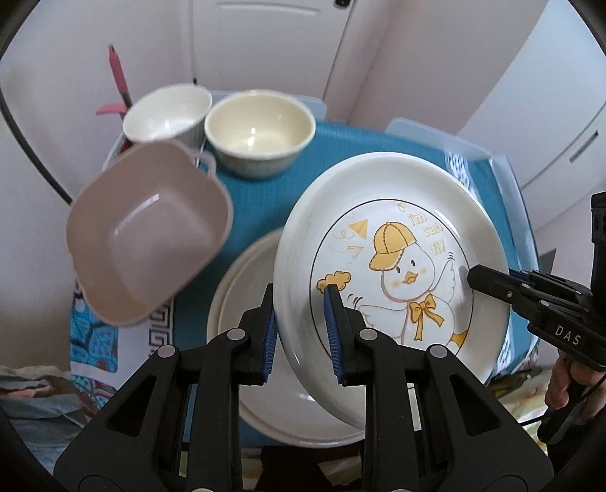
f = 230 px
(1) Tell which is farther away: the plain white plate at x=281, y=400 or the pink square bowl at x=148, y=242. Answer in a sentence.
Solution: My answer is the pink square bowl.
(2) depth of the cream bowl at x=261, y=133
A rough figure will do. Answer in a sentence.
Solution: It's about 246 mm away.
(3) quick q: the point at x=386, y=181 farther from cam than the white bowl at x=167, y=114? Return a boolean.
Solution: false
(4) What's the depth to the point at x=364, y=274? A rough figure will do. Answer in a sentence.
Solution: It's roughly 133 mm from the lens.
(5) how far between the point at x=265, y=150 and the white bowl at x=167, y=114
A rough figure will do. Tell me briefly.
Solution: approx 134 mm
